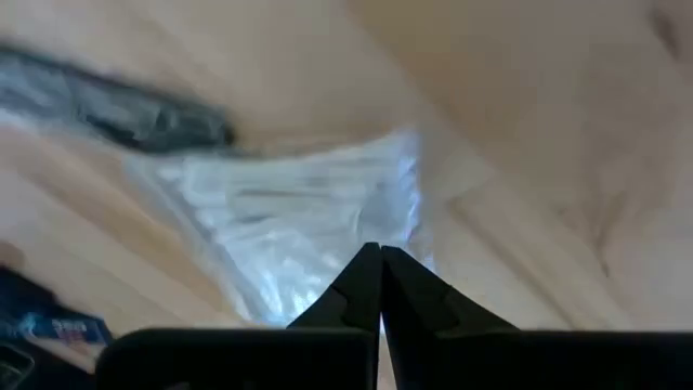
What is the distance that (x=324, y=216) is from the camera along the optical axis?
0.425 ft

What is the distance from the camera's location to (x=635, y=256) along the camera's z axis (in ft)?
0.341

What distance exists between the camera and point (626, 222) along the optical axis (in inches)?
3.83

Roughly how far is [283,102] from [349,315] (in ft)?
0.218

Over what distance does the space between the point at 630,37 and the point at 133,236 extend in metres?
0.205

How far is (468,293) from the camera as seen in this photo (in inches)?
5.32

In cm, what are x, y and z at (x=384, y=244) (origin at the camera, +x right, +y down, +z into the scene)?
(1.4, 1.7, 12.9)

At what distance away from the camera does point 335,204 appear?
12.4cm

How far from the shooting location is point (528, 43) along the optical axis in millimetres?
76

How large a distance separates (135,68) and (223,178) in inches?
1.77

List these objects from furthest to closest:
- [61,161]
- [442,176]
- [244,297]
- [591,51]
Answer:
1. [244,297]
2. [61,161]
3. [442,176]
4. [591,51]

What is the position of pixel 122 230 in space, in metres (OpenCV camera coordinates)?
(-0.113, 0.017, 0.177)

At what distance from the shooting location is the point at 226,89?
0.347 ft

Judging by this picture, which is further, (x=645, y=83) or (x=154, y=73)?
(x=154, y=73)

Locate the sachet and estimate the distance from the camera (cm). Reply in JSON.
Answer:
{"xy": [293, 221], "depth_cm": 13.6}

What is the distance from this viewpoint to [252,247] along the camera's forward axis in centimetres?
15.4

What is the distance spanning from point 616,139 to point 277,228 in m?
0.113

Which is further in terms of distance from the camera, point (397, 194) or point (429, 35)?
point (397, 194)
